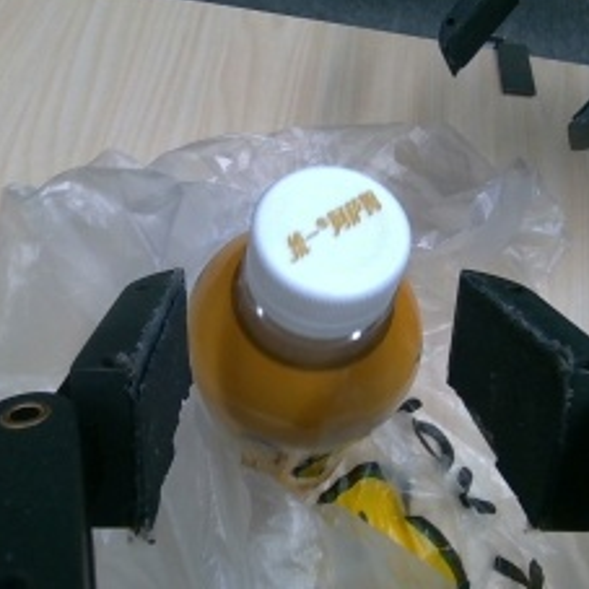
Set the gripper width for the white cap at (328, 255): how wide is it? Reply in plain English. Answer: Around 0.028 m across.
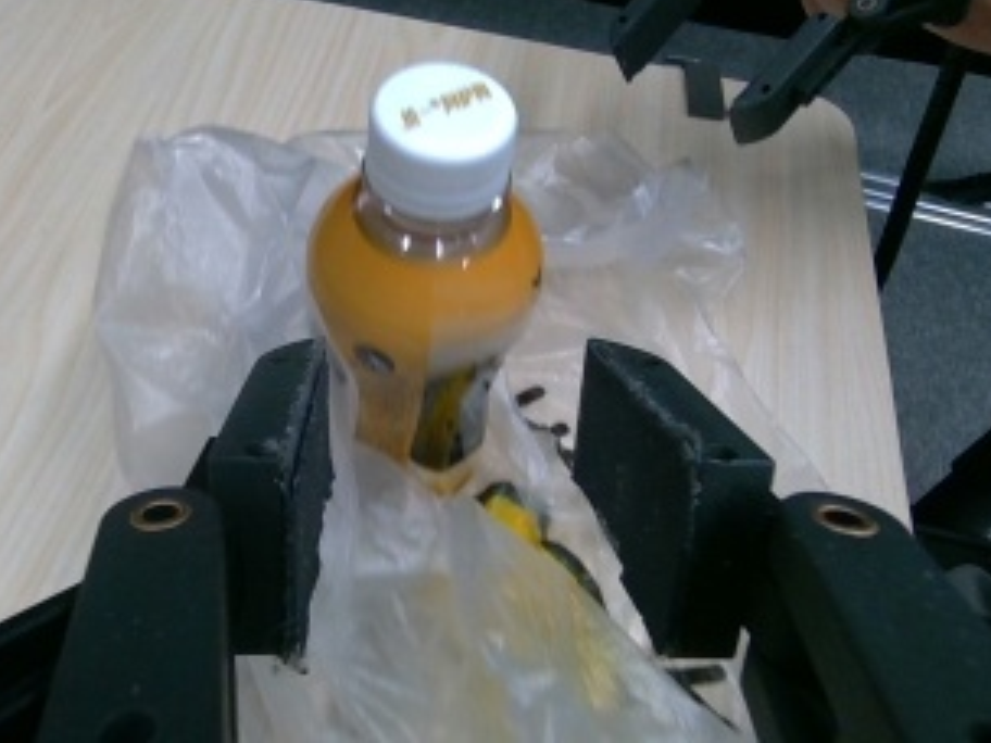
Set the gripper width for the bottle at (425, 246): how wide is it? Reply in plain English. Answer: Around 0.055 m across.
